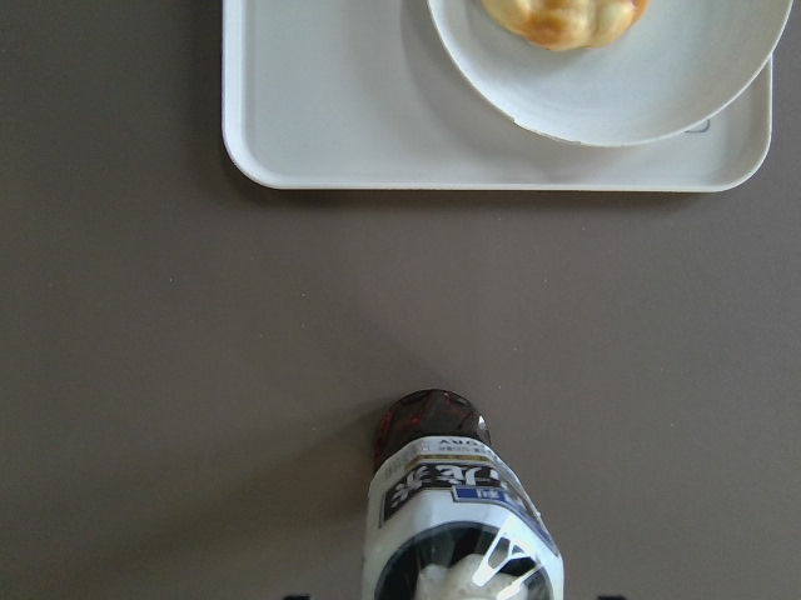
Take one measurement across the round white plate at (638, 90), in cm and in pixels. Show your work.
Physical size ~ 15.9 cm
Opposite edges: (462, 73), (757, 73)
Apparent size = 757 - 462 = 295 px
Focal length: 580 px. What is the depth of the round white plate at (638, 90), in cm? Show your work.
Distance from the camera = focal length * physical size / apparent size = 580 * 15.9 / 295 = 31.3 cm
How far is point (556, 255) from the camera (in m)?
0.34
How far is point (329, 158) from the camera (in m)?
0.34
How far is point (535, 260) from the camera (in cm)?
33.8
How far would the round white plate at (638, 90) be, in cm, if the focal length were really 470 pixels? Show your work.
Distance from the camera = focal length * physical size / apparent size = 470 * 15.9 / 295 = 25.3 cm
